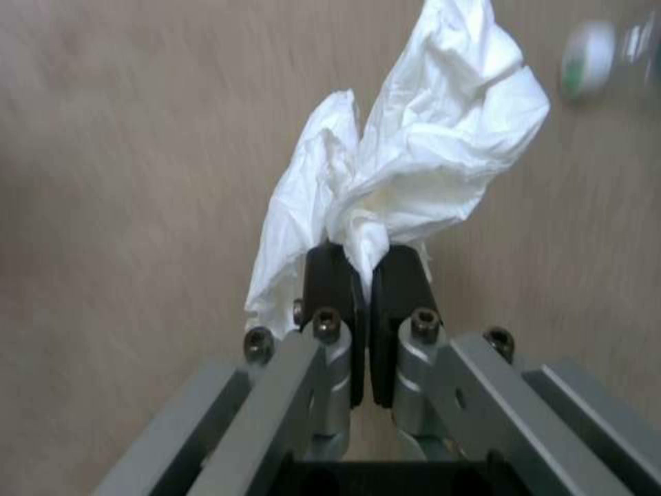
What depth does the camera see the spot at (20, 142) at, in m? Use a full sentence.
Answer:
In this image, the depth of the spot at (20, 142) is roughly 0.189 meters.
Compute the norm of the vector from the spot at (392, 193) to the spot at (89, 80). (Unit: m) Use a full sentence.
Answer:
The vector from the spot at (392, 193) to the spot at (89, 80) has a length of 0.208 meters.
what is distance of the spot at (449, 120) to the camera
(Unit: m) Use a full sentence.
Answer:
In camera coordinates, the spot at (449, 120) has a depth of 0.117 meters.
